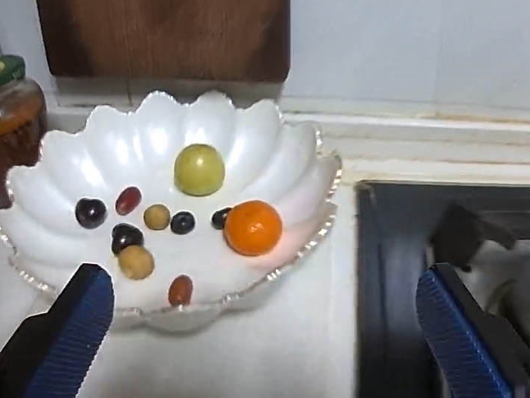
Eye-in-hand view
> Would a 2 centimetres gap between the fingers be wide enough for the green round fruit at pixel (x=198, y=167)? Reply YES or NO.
NO
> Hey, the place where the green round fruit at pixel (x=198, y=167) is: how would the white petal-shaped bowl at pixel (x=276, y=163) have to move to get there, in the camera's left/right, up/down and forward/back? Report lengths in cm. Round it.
Left by 7 centimetres, down by 0 centimetres, back by 2 centimetres
